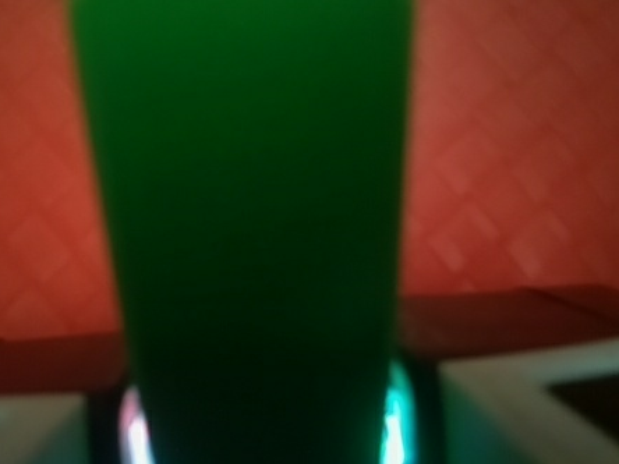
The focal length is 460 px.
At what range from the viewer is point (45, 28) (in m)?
0.068

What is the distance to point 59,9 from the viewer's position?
0.068 metres

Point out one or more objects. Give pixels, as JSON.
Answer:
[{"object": "green block", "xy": [244, 183]}]

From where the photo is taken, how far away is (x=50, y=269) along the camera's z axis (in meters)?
0.071

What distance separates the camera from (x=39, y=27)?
0.068 metres
